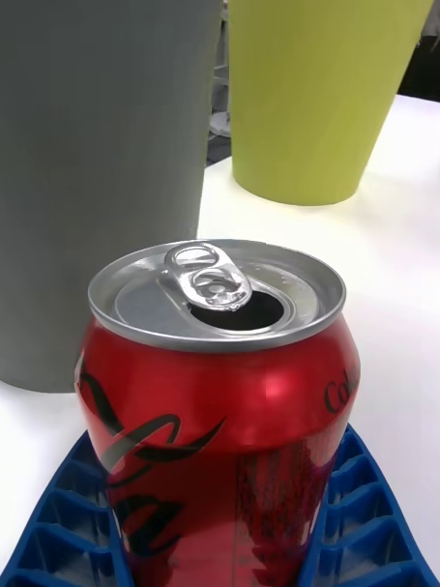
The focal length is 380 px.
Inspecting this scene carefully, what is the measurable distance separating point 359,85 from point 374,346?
23.2 centimetres

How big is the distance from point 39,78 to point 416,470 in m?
0.248

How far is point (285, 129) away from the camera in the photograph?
14.46 inches

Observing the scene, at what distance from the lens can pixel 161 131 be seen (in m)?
0.148

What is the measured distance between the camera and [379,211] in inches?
16.75

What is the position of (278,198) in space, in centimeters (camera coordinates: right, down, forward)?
(6.6, -10.6, 42.5)

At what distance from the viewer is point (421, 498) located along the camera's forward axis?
197 mm

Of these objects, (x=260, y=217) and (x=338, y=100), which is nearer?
(x=338, y=100)

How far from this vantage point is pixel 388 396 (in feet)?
0.796

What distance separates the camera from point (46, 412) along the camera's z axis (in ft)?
0.738

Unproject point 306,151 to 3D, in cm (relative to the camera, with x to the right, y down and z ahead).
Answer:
(8.7, -14.3, 38.1)

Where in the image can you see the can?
[220,416]

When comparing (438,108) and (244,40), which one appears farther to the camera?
(438,108)

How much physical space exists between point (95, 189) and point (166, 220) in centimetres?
4.2

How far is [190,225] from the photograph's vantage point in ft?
0.678

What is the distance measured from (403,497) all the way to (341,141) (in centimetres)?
31.6

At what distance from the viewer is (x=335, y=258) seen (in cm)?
35.3
